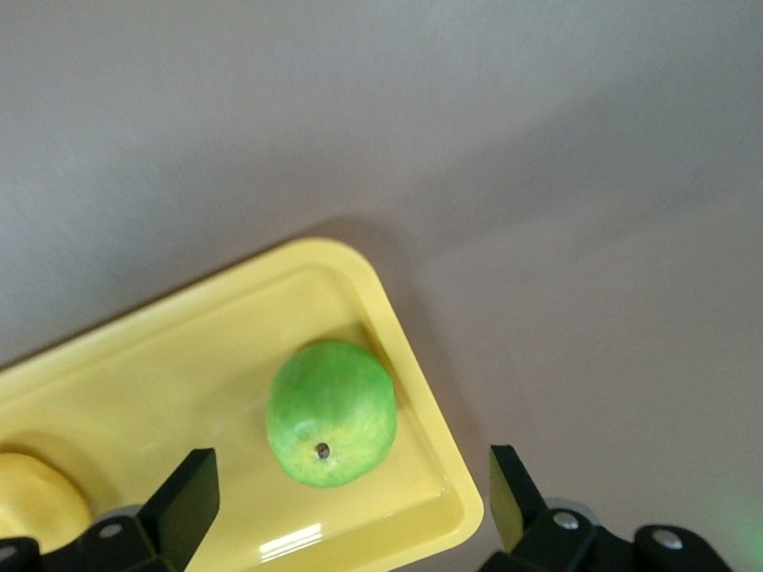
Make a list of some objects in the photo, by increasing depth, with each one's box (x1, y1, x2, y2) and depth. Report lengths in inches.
1. green apple: [266, 341, 397, 487], 9.8 in
2. yellow tray: [0, 238, 483, 572], 12.3 in

